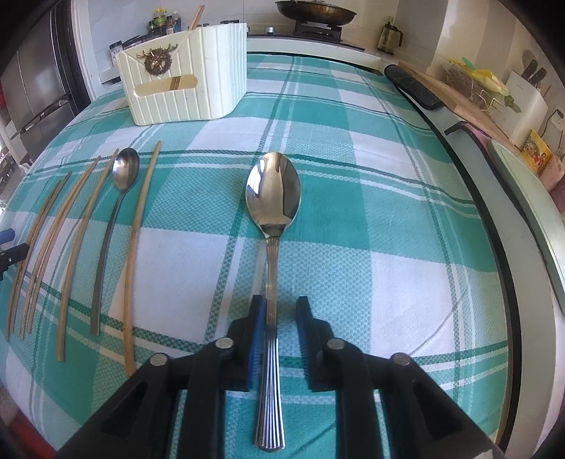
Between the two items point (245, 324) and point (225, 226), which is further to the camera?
point (225, 226)

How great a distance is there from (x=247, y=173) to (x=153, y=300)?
0.423 feet

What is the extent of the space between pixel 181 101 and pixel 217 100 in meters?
0.048

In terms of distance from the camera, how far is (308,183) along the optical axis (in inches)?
7.09

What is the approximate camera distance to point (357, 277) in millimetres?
138

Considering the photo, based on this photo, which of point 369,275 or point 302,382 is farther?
point 369,275

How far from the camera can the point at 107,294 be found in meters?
0.120

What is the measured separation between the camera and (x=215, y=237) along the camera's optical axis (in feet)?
0.490

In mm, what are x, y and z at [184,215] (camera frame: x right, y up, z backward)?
(-74, 23, -158)

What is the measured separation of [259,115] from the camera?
0.789ft

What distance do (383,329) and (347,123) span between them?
0.814ft

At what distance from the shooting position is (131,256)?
13.5 centimetres

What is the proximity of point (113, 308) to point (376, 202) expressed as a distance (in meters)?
0.226

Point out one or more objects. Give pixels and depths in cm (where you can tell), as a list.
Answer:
- pan (314, 13)
- slim spoon (125, 171): 16.4 cm
- cutting board (455, 95)
- large steel spoon (272, 197): 15.4 cm
- cream utensil holder (184, 88): 19.0 cm

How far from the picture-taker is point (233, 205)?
0.542 feet

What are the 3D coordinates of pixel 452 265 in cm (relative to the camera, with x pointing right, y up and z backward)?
(15.3, -1.9, -14.5)

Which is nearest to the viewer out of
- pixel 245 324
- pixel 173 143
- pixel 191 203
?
pixel 245 324

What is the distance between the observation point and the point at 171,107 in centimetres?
21.3
